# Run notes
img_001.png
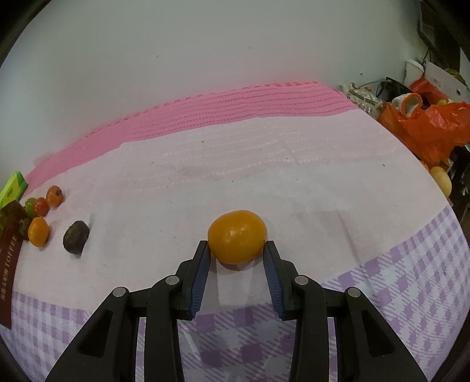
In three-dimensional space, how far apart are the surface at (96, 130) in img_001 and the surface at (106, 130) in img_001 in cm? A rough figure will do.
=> around 6 cm
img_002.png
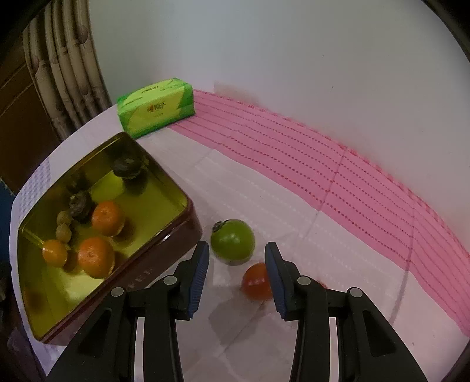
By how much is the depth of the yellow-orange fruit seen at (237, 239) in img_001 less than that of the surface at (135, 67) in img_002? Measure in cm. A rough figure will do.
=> 34 cm
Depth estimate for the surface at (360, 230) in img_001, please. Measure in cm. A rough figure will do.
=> around 13 cm
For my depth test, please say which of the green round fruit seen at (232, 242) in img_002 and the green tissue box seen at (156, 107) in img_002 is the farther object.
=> the green tissue box
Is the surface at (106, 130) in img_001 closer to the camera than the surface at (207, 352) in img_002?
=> nope
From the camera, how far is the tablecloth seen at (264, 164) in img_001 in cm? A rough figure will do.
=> around 19 cm
